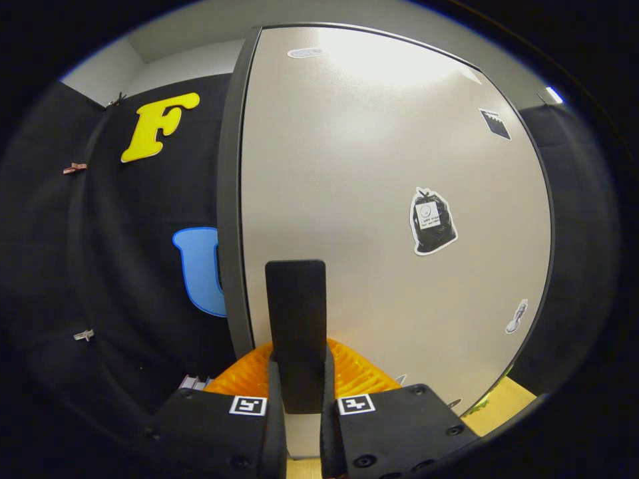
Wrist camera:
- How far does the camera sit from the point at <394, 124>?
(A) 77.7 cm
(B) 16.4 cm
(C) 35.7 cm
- B
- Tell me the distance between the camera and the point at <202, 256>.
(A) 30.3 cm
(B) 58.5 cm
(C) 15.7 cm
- B
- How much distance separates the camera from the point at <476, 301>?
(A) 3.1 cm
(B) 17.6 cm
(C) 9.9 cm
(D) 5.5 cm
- B
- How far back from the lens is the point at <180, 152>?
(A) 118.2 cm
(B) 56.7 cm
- B
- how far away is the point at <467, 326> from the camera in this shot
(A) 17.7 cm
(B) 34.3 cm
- A
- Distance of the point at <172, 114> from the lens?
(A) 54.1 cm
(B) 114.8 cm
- A
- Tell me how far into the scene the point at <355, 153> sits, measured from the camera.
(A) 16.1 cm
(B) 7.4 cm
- A
